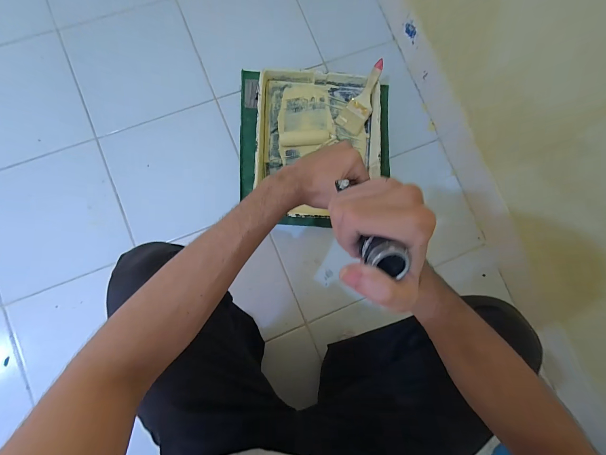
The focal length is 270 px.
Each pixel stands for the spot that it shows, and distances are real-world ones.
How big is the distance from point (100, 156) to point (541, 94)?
3.054 feet

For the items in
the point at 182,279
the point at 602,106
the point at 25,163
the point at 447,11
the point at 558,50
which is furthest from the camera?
the point at 25,163

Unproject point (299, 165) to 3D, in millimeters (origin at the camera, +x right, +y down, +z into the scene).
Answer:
(-4, -76, 333)

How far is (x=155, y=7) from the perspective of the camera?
0.693m

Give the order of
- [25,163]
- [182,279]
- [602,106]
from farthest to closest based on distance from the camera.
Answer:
[25,163] → [602,106] → [182,279]

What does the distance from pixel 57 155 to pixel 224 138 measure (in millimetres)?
387

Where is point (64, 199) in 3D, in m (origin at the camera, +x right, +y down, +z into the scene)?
(-0.563, -0.066, 0.640)

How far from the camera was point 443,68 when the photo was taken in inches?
24.94

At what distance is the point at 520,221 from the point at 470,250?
164mm

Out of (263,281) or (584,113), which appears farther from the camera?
(263,281)

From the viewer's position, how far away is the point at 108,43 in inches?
26.54

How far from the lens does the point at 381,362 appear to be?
0.463m

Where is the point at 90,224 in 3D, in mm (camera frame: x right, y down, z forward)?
(-501, -8, 639)

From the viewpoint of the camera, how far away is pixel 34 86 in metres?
0.639

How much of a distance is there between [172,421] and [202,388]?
0.054 meters

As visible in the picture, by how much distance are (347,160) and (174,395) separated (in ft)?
1.348

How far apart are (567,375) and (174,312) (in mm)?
854

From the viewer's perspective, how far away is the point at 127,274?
0.325m

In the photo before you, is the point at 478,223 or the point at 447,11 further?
the point at 478,223

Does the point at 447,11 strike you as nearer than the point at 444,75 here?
Yes

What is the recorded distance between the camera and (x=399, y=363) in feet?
1.465

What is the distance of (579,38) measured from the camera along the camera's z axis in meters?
0.428

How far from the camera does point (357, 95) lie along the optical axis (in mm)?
654
